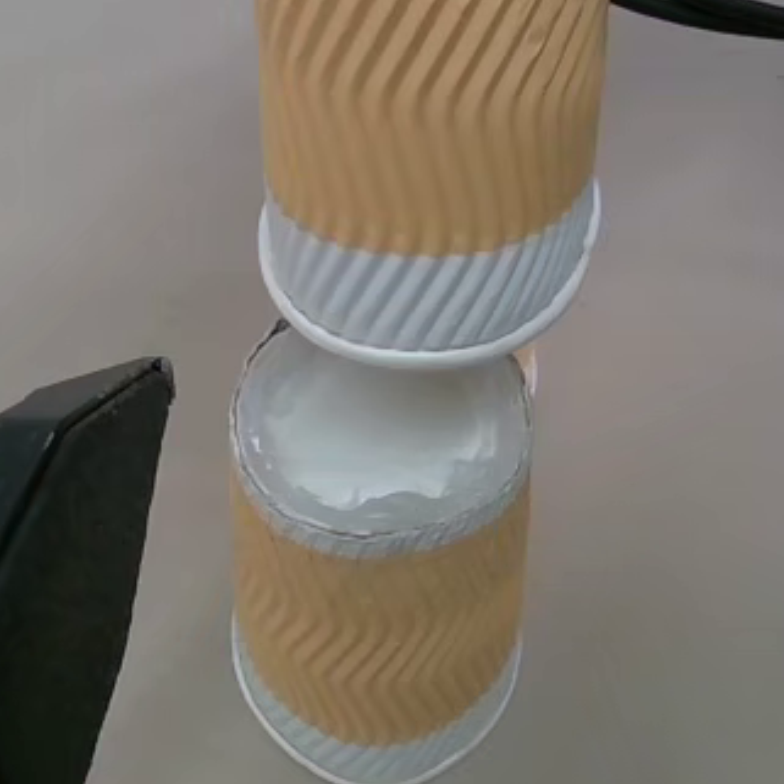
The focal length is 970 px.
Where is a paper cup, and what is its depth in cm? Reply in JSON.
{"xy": [379, 482], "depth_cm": 14.8}
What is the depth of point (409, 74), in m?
0.104
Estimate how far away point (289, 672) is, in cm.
17.7
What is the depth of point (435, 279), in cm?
11.9
